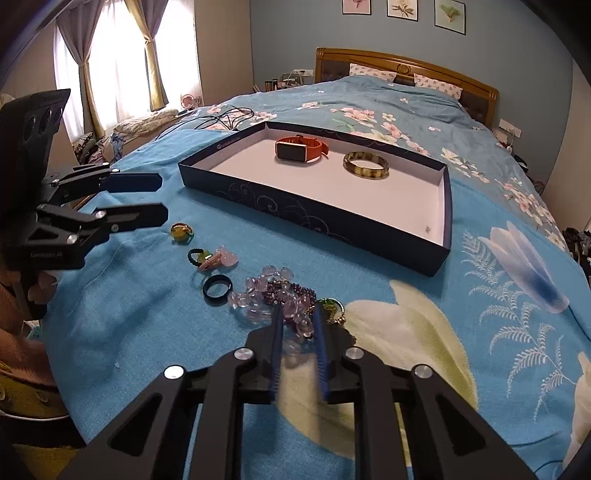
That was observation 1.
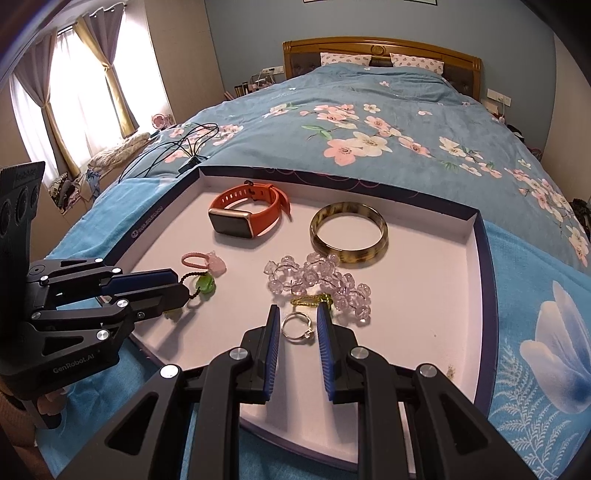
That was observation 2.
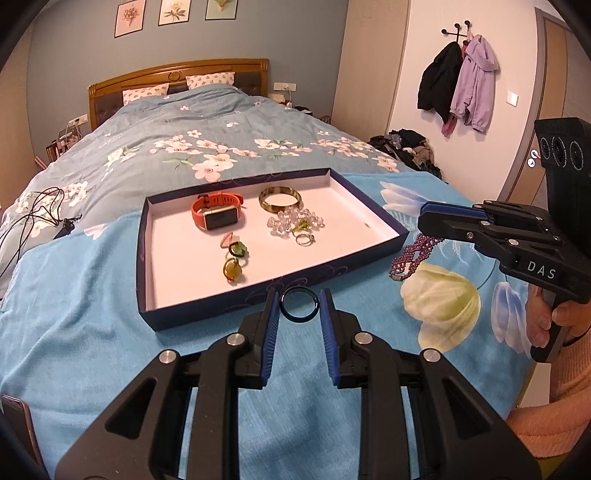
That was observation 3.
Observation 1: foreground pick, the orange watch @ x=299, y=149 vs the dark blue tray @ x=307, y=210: dark blue tray
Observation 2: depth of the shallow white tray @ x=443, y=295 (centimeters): 13.1
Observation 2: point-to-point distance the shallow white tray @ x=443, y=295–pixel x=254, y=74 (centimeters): 272.5
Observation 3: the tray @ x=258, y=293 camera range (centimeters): 18.6
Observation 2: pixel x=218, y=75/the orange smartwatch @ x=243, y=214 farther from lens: pixel x=218, y=75
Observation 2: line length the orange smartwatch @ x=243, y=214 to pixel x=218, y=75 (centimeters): 289.4
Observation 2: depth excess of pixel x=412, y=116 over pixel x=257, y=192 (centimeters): 42.5
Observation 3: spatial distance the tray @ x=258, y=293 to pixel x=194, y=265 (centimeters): 8.4
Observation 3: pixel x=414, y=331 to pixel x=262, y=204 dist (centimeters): 24.4
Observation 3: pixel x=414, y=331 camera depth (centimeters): 18.6
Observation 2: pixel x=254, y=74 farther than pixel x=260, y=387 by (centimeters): 180.8
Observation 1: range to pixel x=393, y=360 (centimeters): 11.7
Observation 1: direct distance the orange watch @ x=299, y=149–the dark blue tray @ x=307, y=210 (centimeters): 13.3
